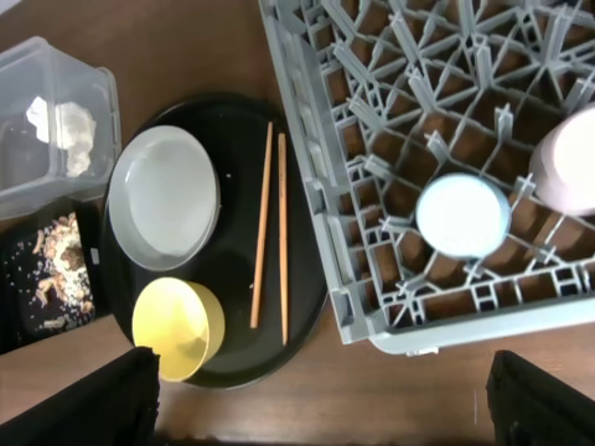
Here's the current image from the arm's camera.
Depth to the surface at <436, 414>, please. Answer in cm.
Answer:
It's about 38.5 cm away.
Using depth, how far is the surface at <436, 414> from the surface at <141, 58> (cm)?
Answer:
I get 59.2 cm.
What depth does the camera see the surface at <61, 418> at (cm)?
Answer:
It's 6.4 cm away.
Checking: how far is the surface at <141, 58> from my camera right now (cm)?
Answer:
About 58.9 cm.
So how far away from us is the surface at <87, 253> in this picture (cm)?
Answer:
57.8 cm or so.
